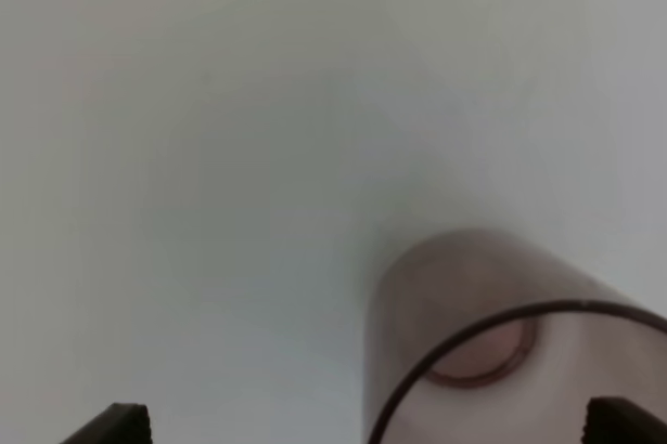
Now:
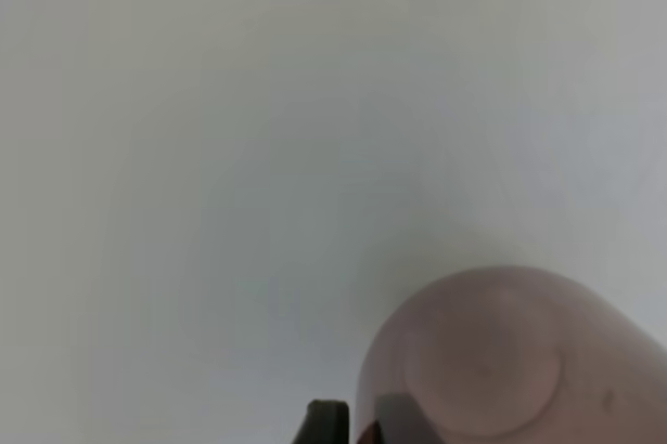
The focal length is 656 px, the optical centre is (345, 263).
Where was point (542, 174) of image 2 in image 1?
[444, 73]
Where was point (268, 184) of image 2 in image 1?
[179, 104]
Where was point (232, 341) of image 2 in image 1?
[163, 263]
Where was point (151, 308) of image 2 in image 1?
[79, 237]
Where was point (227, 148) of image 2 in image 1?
[134, 71]
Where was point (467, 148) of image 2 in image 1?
[370, 53]
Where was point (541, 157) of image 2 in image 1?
[441, 56]
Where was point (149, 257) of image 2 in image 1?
[71, 187]
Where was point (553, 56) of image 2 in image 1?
out of view
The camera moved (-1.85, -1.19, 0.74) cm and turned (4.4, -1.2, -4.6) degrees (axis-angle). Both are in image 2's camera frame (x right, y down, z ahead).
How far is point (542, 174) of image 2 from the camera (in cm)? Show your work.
Match in image 1: (444, 73)
Lens distortion: small
Corrected for the turn = (444, 73) rotated by (-4.4, 1.2, 4.6) degrees = (469, 135)
Shift in x = 469 - 542 = -73 px
Pixels from centre = 469 - 345 = 124 px
Depth = (focal length * move right - pixels from centre * move ahead) / shift = (656 * (-1.85) - 124 * 0.74) / (-73) = (-1213.6 - 91.76) / (-73) = -1305.36 / (-73) = 17.9 cm
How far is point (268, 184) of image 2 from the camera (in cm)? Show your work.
Match in image 1: (179, 104)
Lens distortion: small
Corrected for the turn = (179, 104) rotated by (-4.4, 1.2, 4.6) degrees = (207, 145)
Shift in x = 207 - 268 = -61 px
Pixels from centre = 207 - 345 = -138 px
Depth = (focal length * move right - pixels from centre * move ahead) / shift = (656 * (-1.85) - (-138) * 0.74) / (-61) = (-1213.6 - (-102.12)) / (-61) = -1111.48 / (-61) = 18.2 cm
